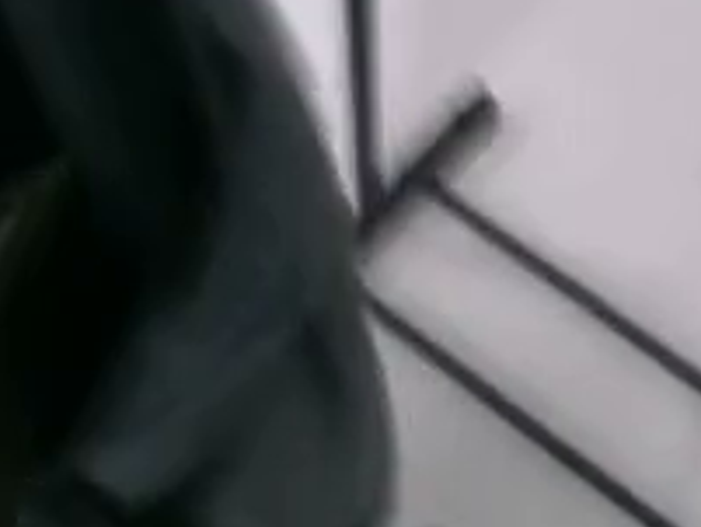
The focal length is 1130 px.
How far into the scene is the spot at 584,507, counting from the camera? About 1.048 metres.
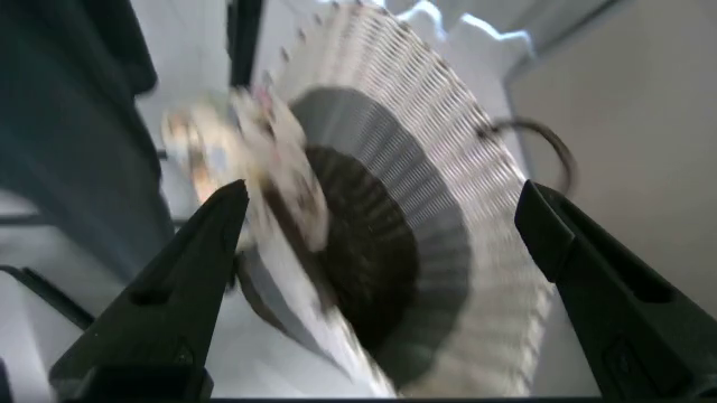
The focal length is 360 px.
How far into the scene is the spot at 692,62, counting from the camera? About 0.788 metres.
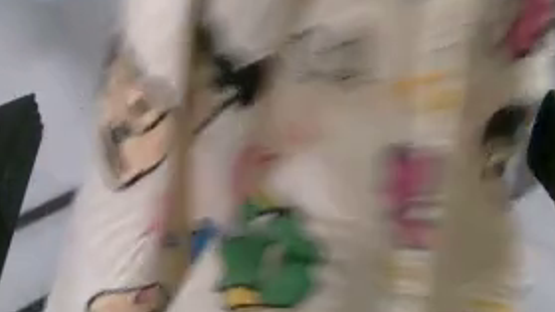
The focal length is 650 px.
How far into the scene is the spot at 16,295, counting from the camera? About 0.916 metres.
